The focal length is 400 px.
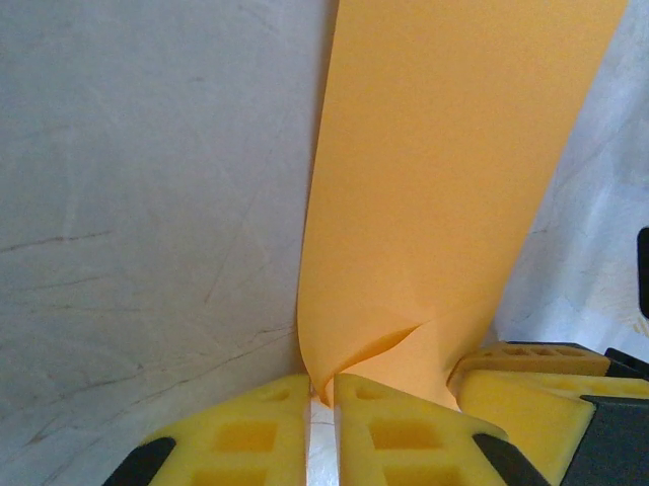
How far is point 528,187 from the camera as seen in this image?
0.131 m

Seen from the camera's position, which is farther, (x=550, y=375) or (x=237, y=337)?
(x=550, y=375)

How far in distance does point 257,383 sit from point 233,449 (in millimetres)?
19

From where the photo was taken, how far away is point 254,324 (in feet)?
0.262

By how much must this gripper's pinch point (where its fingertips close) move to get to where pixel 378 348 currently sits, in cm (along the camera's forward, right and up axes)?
(1.8, 1.6, 0.6)

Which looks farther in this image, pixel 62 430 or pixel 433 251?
pixel 433 251

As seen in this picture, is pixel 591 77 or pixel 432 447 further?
pixel 591 77

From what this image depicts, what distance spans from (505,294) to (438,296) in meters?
0.059

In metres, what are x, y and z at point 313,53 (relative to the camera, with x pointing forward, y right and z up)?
(0.063, -0.001, 0.031)

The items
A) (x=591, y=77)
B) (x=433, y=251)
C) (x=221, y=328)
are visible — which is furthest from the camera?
(x=591, y=77)

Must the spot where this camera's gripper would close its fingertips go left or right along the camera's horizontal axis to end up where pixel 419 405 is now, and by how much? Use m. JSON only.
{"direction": "right", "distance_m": 0.018}

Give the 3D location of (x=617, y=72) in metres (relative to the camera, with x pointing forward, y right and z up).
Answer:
(0.143, 0.108, 0.062)

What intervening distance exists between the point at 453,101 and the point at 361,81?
0.092ft

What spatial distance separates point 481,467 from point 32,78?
0.243 feet

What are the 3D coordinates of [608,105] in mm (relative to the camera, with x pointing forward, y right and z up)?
(151, 111, 53)

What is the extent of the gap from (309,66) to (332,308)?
51 mm

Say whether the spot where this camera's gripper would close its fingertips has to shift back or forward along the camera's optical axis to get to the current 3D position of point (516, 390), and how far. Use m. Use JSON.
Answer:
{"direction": "forward", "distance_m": 0.040}

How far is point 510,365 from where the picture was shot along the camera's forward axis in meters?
0.158

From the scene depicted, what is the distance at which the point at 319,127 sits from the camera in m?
0.070

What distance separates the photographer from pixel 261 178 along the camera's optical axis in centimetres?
6.7

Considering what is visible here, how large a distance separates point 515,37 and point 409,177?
0.043 meters

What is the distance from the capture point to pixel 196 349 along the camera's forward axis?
73mm

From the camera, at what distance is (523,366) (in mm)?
158

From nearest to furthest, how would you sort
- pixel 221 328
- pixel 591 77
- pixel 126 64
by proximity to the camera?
pixel 126 64, pixel 221 328, pixel 591 77

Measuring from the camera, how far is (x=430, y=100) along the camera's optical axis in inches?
3.22

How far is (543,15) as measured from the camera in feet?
0.315

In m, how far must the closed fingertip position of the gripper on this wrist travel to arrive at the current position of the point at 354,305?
0.022
